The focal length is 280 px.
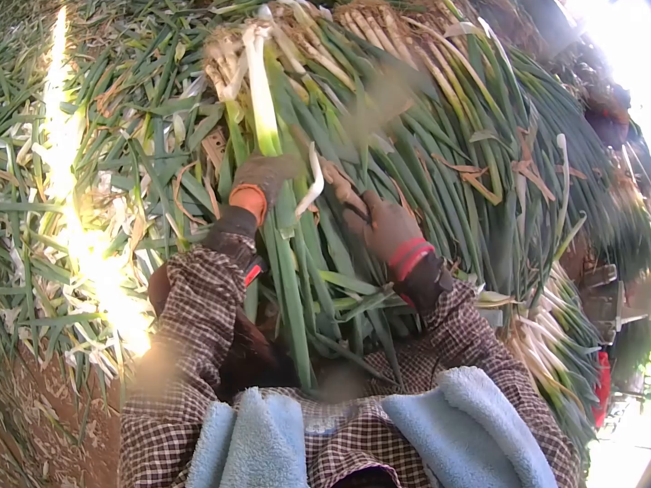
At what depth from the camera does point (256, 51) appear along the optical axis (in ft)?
1.31

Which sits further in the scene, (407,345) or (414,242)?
(407,345)

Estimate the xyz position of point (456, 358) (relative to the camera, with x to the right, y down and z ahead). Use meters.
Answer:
(0.193, 0.161, 0.348)

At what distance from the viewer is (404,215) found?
40.6 centimetres

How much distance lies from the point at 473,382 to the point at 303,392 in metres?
0.22

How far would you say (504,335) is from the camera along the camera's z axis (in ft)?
1.98

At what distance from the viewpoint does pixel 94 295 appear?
0.60 meters

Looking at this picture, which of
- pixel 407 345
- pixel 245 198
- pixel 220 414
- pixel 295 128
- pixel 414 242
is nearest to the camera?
pixel 220 414

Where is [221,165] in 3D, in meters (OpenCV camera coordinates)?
(-0.204, -0.158, 0.516)

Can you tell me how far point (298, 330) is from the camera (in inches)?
13.90

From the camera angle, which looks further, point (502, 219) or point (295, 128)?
point (502, 219)

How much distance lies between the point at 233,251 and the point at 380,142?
34.6 cm

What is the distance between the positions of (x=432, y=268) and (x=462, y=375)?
0.17 m

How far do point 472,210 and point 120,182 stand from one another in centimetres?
86.5

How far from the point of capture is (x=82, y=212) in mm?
520

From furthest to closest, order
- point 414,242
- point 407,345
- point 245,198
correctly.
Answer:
point 407,345 > point 414,242 > point 245,198

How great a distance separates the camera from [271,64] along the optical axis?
1.513 feet

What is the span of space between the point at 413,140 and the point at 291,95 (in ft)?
0.82

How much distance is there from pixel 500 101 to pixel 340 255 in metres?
0.53

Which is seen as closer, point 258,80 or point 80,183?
point 258,80

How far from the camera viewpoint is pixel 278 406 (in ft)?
0.74

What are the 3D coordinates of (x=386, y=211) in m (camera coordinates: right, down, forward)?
(0.088, -0.046, 0.395)

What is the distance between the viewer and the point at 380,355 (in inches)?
19.14
